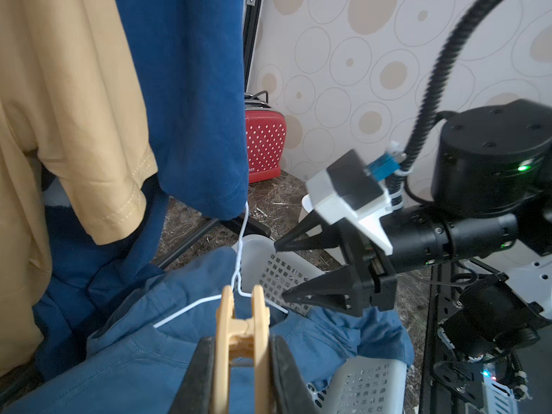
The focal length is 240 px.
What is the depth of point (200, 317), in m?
0.29
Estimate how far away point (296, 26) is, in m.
0.68
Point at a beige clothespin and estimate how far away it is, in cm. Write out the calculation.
Pixel: (242, 336)
Edge pixels: (214, 355), (269, 355)
Apparent size = 269 − 214 = 55 px
Actual size ≈ 1.9 cm
Depth = focal length × actual size / apparent size = 240 × 1.9 / 55 = 8.3 cm
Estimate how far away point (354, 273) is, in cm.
20.7
